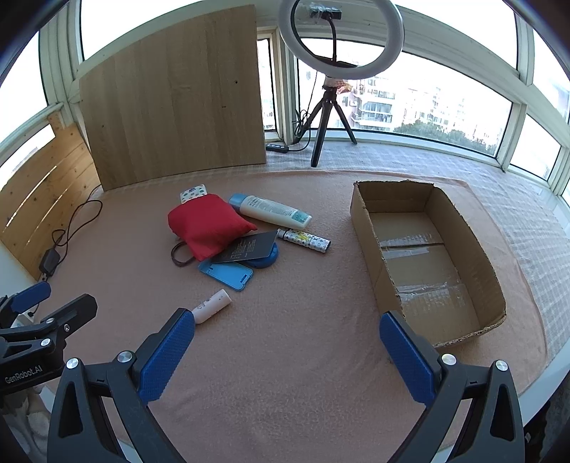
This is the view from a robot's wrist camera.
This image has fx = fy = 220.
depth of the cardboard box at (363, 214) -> 280mm
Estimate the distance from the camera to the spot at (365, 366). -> 209mm
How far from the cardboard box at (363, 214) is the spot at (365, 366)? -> 192mm
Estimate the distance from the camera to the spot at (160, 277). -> 302mm
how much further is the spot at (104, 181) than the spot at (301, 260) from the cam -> 189mm
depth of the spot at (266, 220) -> 350mm
